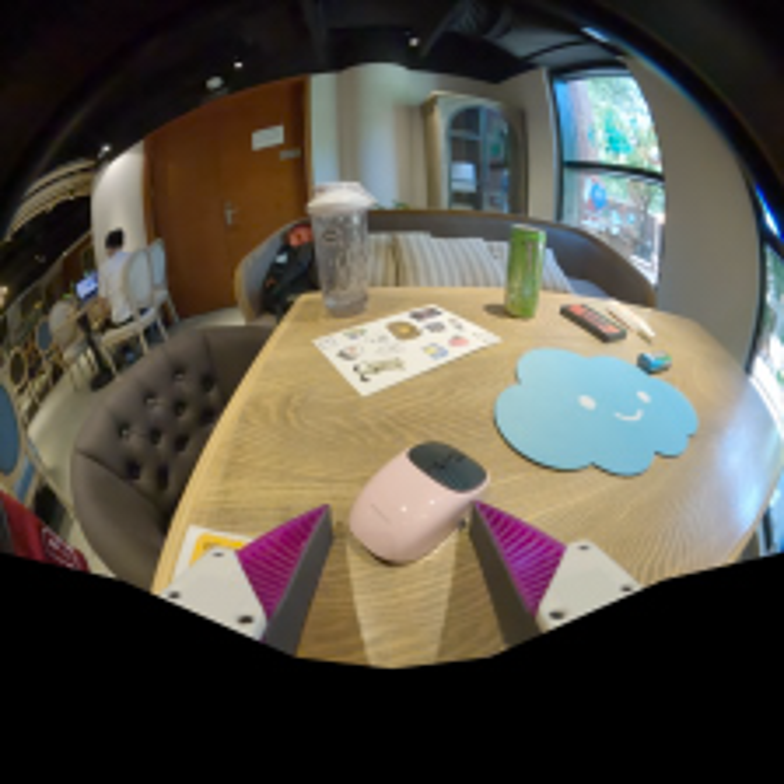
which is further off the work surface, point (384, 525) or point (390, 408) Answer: Point (384, 525)
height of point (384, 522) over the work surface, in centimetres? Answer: 2.4 cm
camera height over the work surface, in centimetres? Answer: 19.2 cm
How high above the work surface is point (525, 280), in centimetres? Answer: 6.5 cm
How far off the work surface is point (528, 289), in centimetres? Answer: 5.0 cm
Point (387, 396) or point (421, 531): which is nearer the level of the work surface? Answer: Point (387, 396)
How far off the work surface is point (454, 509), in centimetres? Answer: 2.4 cm
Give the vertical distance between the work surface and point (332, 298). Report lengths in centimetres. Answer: 3.5 cm
